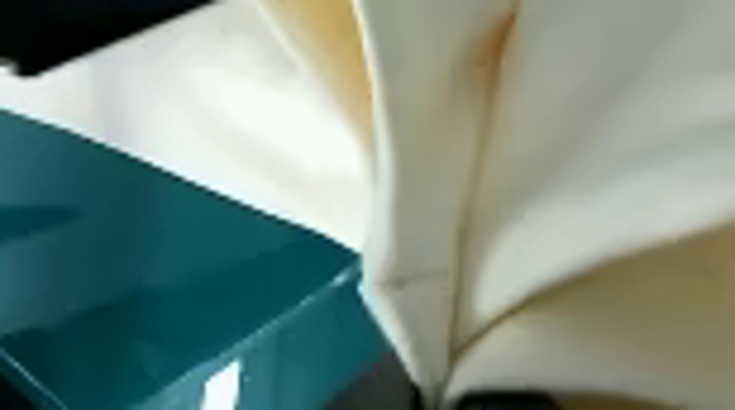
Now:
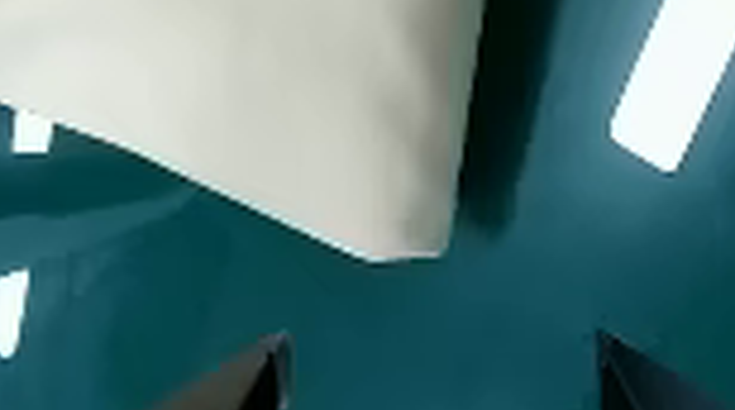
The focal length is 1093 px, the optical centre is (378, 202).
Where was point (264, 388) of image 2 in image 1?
on the gripper
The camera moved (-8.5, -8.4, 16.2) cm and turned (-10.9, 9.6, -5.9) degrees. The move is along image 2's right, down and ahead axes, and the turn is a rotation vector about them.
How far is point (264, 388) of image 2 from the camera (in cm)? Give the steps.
Match in image 1: it moves with the camera, so can't triangulate
Depth ≈ 15.0 cm
